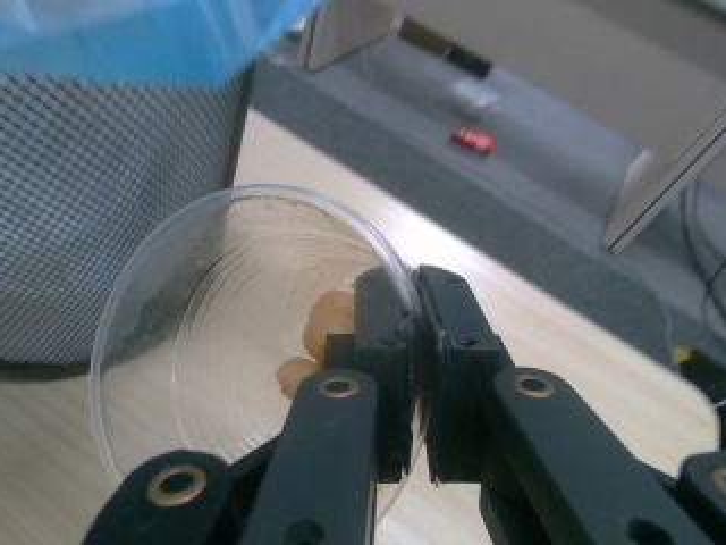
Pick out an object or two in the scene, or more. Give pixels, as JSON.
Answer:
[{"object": "clear dish", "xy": [230, 330]}]

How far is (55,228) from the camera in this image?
0.611 feet

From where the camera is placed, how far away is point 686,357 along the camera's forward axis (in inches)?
51.67

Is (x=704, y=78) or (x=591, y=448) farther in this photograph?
(x=704, y=78)

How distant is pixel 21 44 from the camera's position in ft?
0.33

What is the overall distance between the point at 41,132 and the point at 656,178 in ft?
5.17

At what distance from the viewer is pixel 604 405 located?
1.115 ft

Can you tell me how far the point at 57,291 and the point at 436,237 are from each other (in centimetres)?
27.1

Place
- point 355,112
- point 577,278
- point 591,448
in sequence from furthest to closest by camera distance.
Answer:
1. point 355,112
2. point 577,278
3. point 591,448

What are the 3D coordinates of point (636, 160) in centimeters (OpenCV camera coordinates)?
(100.5, -41.4, 181.1)

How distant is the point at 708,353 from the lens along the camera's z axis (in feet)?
4.46

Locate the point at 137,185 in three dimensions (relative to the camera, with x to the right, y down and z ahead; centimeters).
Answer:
(-9.0, -3.5, 19.5)

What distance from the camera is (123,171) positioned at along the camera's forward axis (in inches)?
7.32

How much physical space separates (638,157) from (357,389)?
205.0 centimetres

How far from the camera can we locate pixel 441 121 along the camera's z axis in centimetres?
175.1

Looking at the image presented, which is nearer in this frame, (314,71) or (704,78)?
(704,78)

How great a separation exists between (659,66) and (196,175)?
1.34 metres

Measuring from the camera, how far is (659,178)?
1.39 metres
